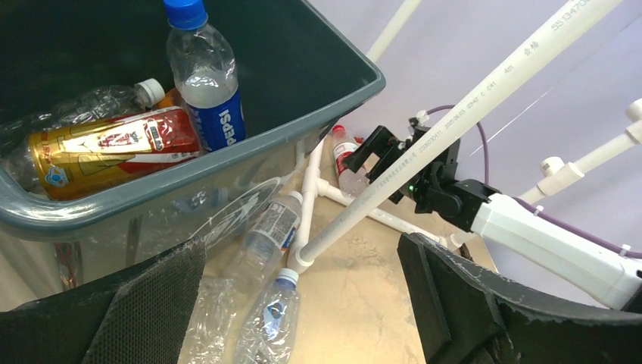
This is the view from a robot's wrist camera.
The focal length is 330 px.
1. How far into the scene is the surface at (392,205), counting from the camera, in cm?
78.5 cm
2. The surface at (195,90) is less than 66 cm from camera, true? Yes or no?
yes
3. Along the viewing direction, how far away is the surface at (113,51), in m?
0.375 m
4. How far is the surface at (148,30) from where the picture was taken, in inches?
15.2 in
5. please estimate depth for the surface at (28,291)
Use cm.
36.1 cm
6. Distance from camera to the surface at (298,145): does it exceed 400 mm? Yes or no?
no
